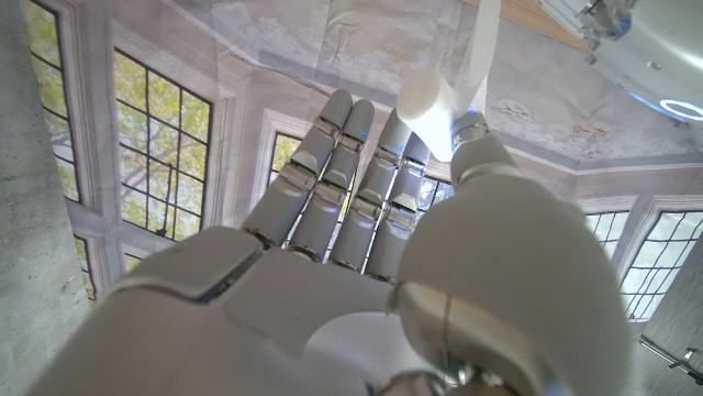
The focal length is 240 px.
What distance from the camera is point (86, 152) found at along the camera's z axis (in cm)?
46.1

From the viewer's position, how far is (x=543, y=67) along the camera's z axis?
50.0 centimetres

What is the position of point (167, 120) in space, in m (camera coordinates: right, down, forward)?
(-0.343, -0.145, 0.445)

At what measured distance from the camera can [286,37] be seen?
16.68 inches

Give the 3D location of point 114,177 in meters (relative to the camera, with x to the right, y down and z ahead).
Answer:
(-0.470, -0.052, 0.476)

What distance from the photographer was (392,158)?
0.13 m

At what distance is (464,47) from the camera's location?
1.531 feet

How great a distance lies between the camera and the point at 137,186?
0.48 meters

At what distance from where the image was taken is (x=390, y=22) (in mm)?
440

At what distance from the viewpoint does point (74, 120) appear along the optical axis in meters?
0.44

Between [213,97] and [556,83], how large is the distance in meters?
0.68

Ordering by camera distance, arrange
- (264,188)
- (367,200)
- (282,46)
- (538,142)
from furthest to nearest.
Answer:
(538,142), (264,188), (282,46), (367,200)

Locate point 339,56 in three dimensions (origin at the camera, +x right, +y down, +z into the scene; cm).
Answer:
(-2.9, -25.0, 44.2)

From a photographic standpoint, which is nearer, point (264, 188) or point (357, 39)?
point (357, 39)

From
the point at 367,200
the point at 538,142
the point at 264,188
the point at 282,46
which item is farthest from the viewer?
the point at 538,142

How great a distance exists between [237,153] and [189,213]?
159 mm

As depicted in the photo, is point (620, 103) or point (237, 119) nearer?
point (237, 119)

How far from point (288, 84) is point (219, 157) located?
0.608 ft

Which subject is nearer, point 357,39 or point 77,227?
point 357,39

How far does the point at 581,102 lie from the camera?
0.54 meters

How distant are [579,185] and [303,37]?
69.4 centimetres

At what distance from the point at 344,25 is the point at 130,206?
1.738 ft

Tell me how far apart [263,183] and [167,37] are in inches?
10.37
